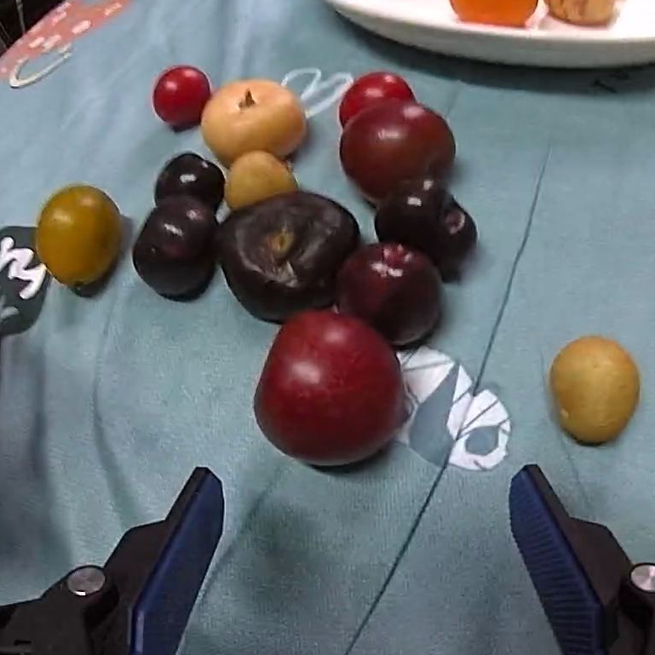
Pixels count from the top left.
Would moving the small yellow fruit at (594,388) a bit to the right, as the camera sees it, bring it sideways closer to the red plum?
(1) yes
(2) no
2
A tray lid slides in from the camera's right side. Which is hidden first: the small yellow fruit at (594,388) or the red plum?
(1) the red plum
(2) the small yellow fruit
2
